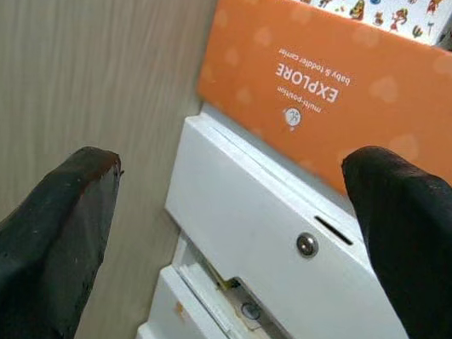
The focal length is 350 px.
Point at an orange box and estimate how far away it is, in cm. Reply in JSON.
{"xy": [323, 84], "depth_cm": 27.6}
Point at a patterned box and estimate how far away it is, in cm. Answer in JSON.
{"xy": [429, 6], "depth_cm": 23.6}
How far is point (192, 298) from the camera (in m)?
0.496
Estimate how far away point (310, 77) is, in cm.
28.3
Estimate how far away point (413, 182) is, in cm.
7.2
